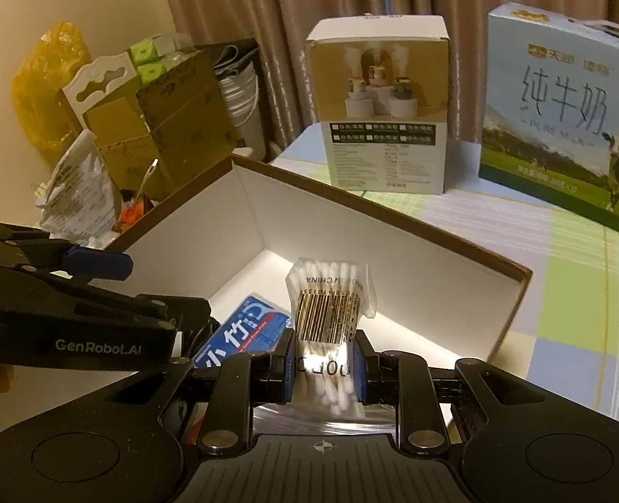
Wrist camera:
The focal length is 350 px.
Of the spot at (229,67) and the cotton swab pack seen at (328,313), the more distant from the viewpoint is the spot at (229,67).
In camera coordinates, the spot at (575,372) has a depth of 20.8 centimeters.
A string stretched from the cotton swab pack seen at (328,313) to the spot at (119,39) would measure 174.2 centimeters.
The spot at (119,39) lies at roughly 123.6 centimeters from the camera.
